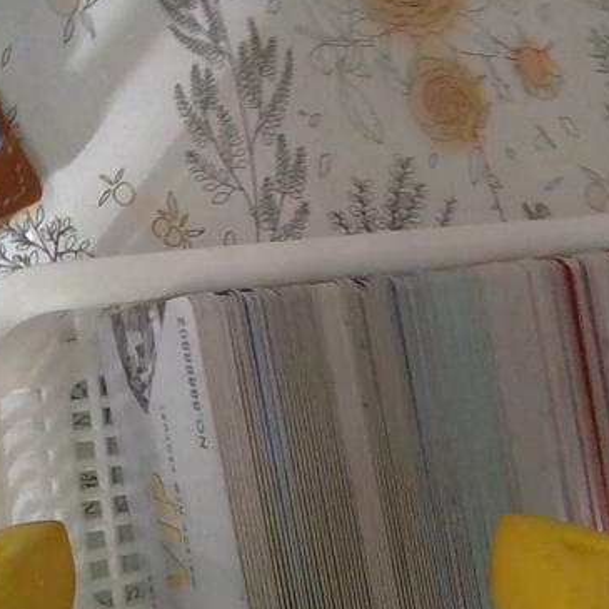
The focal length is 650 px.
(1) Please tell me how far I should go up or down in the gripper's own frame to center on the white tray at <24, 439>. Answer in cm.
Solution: 2.4 cm down
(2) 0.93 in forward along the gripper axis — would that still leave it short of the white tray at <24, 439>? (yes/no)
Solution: Yes
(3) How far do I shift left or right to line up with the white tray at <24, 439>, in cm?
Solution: 6.1 cm to the left
